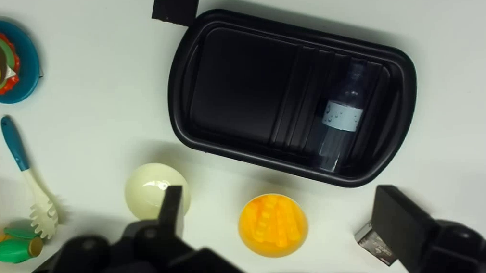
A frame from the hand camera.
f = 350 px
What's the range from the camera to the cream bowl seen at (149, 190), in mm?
445 mm.
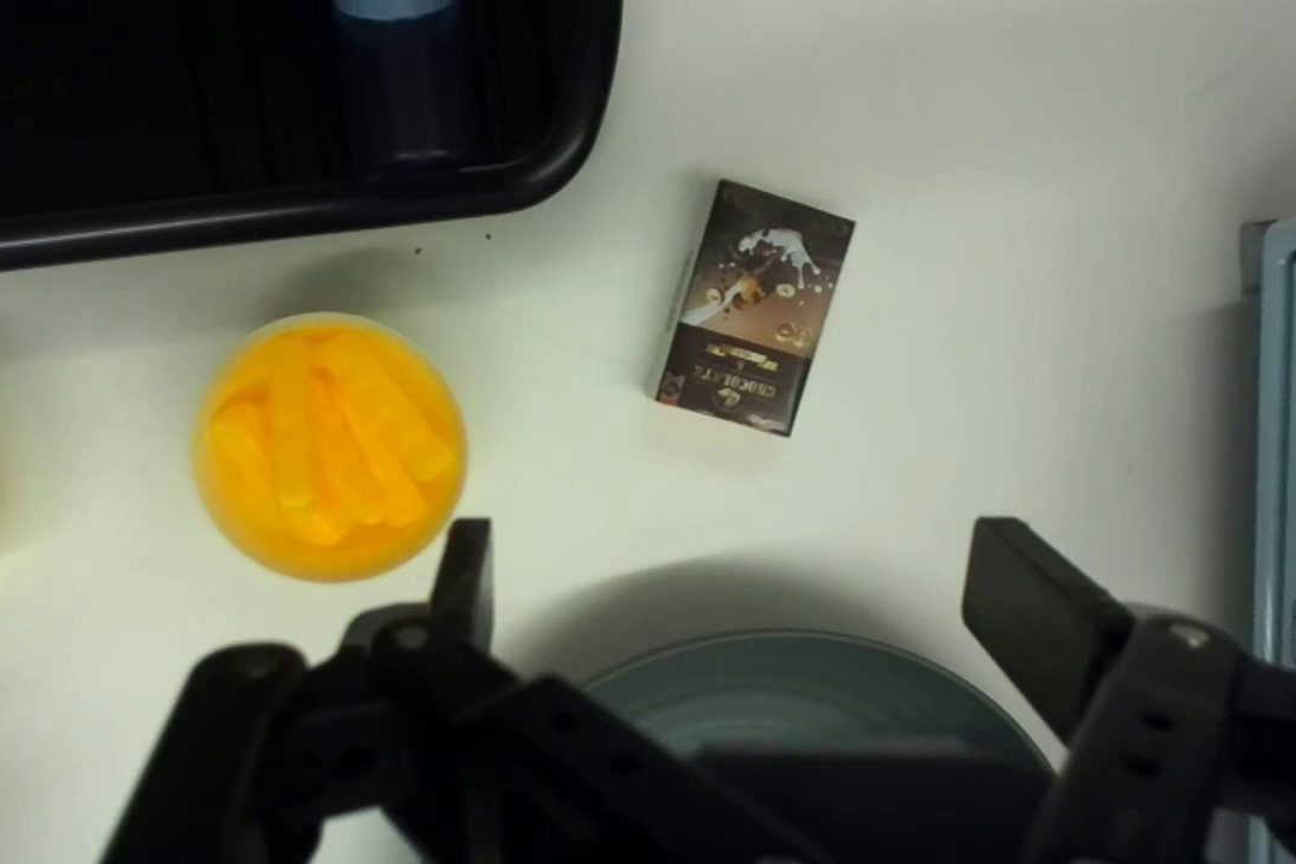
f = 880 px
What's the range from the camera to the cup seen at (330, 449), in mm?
256 mm.
